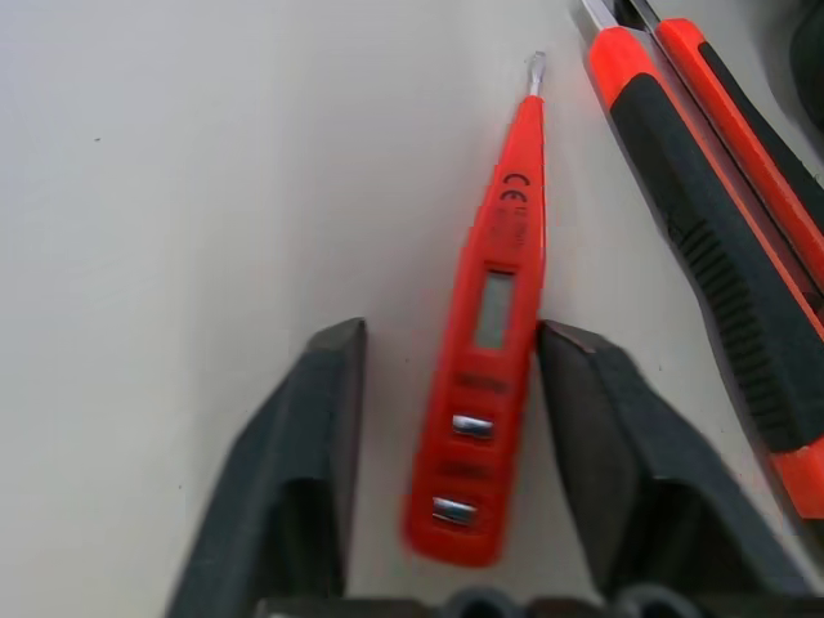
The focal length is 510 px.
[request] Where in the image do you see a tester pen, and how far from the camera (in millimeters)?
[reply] [493, 317], 93 mm
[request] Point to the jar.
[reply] can't see any jar
